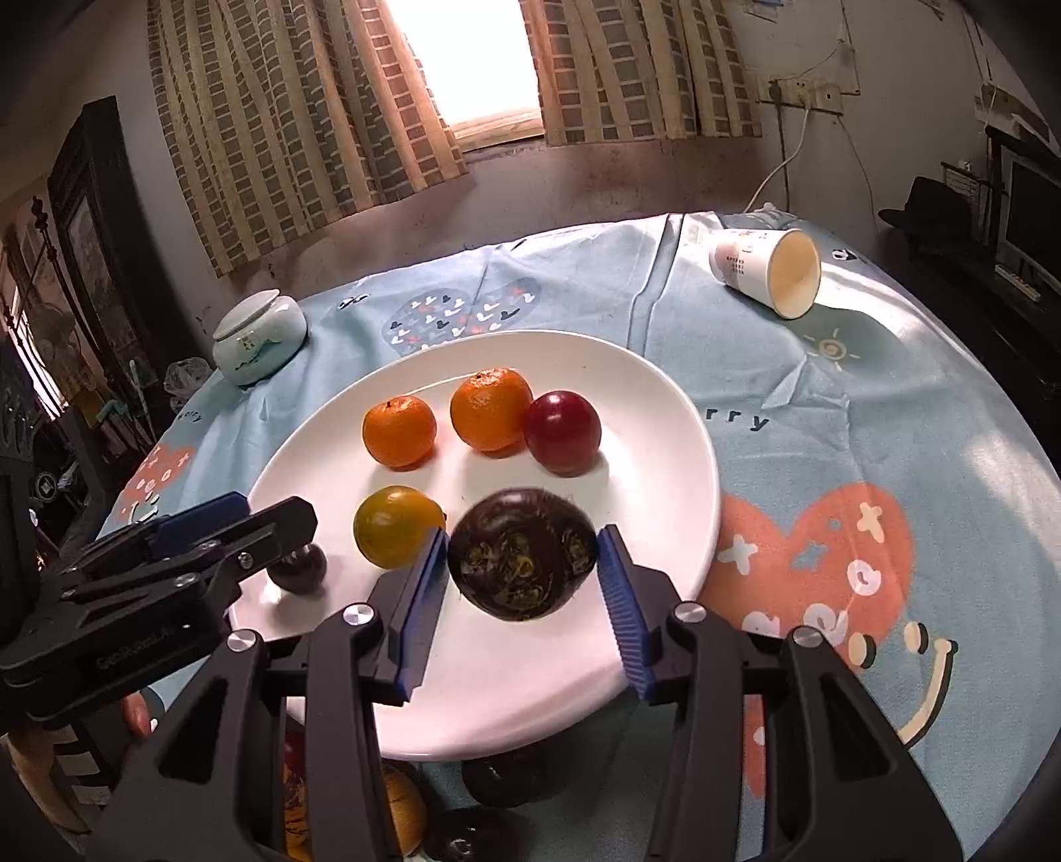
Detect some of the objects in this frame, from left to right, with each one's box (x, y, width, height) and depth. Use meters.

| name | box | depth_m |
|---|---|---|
| clear plastic bag | [164, 357, 48, 56] | 0.870 |
| white ceramic jar | [212, 288, 95, 98] | 0.405 |
| white plate | [231, 330, 490, 431] | 0.134 |
| white paper cup | [709, 229, 113, 90] | 0.243 |

